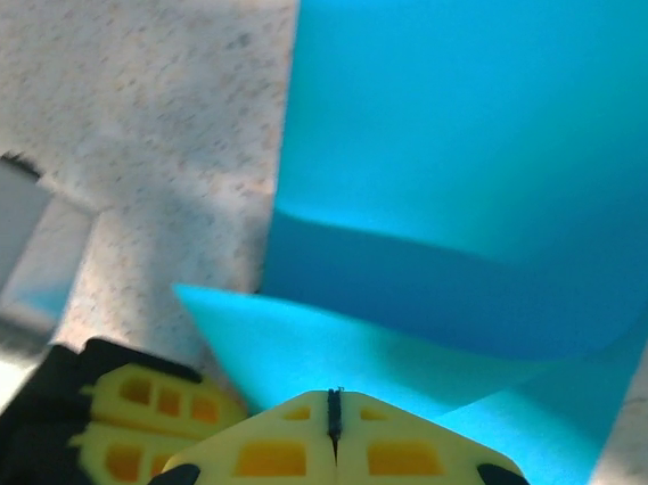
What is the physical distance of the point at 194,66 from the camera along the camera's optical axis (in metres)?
0.16

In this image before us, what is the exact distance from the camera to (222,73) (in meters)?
0.15

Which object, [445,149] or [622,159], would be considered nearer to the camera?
[622,159]

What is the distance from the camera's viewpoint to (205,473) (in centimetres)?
6.1

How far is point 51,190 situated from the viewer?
0.291ft

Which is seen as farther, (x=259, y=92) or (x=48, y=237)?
(x=259, y=92)

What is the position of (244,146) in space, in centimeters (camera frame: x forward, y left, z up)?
(14.6, 2.6, 3.1)

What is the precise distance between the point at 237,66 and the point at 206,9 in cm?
2.5

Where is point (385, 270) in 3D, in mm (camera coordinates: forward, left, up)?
(117, -16, -7)

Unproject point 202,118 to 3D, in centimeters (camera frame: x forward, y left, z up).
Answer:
(15.7, 4.3, 4.3)

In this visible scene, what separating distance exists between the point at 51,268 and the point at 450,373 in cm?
8.6

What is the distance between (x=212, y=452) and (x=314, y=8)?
112mm

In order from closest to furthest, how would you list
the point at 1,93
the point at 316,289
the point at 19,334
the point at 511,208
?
the point at 19,334 < the point at 511,208 < the point at 316,289 < the point at 1,93

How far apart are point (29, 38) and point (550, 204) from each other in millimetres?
273

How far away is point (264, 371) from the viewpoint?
138mm

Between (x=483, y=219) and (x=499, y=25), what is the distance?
1.61 inches

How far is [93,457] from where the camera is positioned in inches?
4.37

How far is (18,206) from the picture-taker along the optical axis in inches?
3.15

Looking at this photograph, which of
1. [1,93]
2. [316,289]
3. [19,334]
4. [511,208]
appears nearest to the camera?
[19,334]

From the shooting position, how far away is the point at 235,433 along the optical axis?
72 mm

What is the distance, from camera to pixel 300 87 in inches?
5.06

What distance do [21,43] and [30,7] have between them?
0.02 meters

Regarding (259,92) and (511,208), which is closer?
(511,208)
